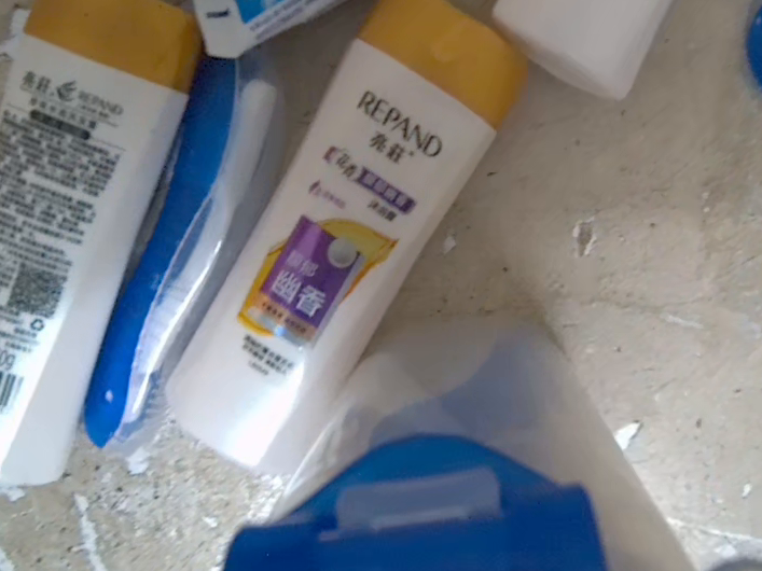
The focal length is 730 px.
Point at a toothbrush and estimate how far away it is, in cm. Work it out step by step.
Position in the image: (169, 247)
Endpoints: (126, 437), (258, 60)
Apparent size = √((258 - 126)² + (437 - 60)²) = 399 px
Actual size ≈ 9.9 cm
Depth = focal length · actual size / apparent size = 730 · 9.9 / 399 = 18.1 cm
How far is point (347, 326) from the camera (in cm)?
17.9
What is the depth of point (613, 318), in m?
0.21
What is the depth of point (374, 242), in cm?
17.7
